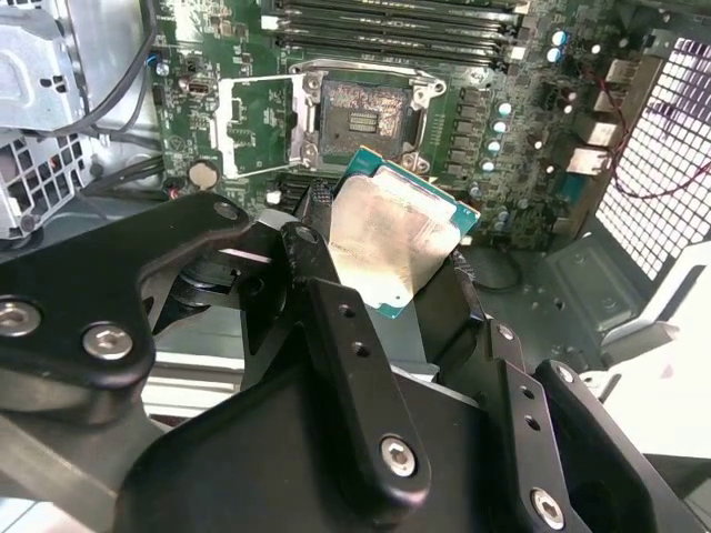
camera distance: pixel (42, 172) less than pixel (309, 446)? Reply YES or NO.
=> NO
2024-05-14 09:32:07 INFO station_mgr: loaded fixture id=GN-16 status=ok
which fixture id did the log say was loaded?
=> the log says fixture GN-16 was loaded.
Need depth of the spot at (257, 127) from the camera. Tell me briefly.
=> 0.307 metres or so.
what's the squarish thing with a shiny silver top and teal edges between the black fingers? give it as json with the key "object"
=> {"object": "cpu"}
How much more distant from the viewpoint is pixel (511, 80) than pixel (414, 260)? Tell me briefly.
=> Close to 0.138 metres.
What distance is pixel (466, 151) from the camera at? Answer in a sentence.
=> That's 0.312 metres.
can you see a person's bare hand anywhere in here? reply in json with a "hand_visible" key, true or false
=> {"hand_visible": false}
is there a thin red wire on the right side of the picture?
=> yes, there is
